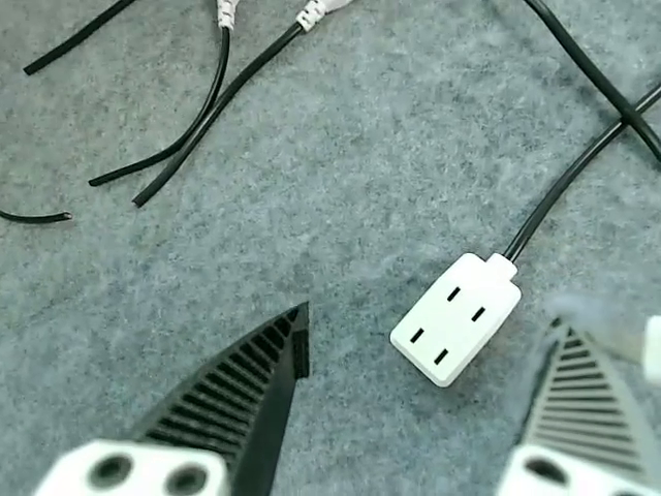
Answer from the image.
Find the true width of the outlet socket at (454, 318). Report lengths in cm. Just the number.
2.9

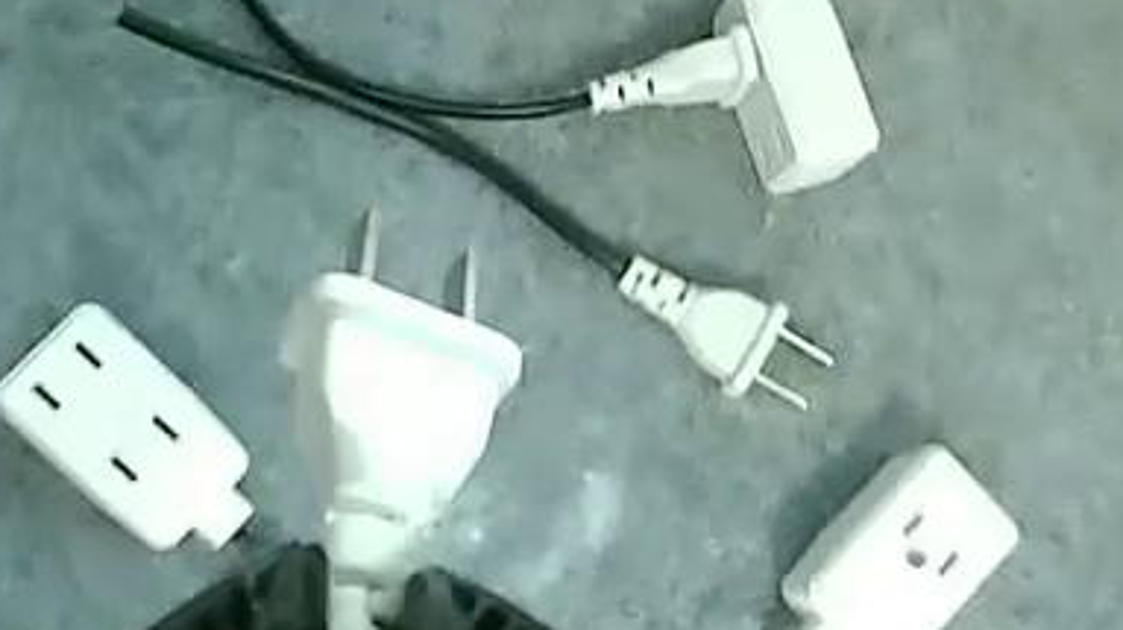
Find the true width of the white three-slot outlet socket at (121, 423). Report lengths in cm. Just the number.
3.0

